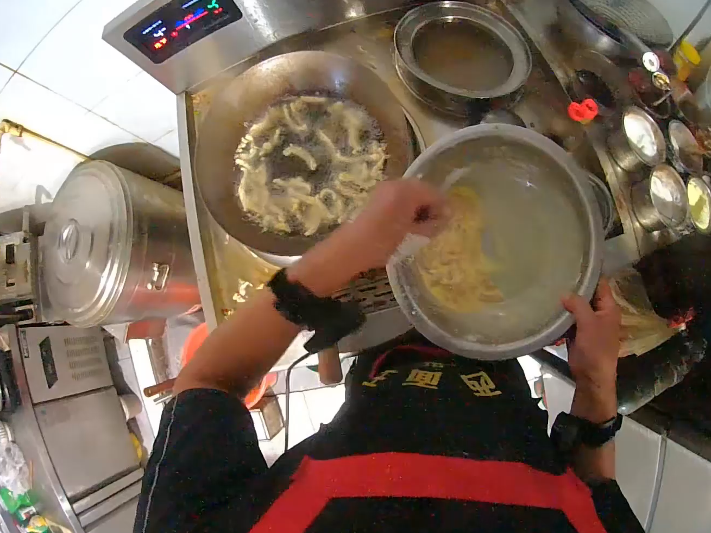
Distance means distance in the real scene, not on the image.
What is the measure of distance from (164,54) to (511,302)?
2.859 feet

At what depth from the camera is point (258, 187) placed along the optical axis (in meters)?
0.61

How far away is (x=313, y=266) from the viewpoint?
31.8 centimetres

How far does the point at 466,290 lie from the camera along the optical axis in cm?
48.3

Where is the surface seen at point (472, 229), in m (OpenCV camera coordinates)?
(0.187, -0.059, 0.505)

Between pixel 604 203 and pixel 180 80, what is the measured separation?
40.83 inches

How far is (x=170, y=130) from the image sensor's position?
100.3 cm

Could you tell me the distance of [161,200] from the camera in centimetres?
83.7

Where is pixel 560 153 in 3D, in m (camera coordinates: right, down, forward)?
(0.262, -0.141, 0.347)

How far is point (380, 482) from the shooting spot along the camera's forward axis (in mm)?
206

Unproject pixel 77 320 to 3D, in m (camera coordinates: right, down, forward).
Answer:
(-0.885, 0.174, 0.783)

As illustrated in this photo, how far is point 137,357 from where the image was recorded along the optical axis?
1395mm

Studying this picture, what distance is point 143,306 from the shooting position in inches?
36.84

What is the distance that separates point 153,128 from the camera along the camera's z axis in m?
0.98

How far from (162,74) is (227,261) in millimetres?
503

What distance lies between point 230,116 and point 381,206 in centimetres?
52.5
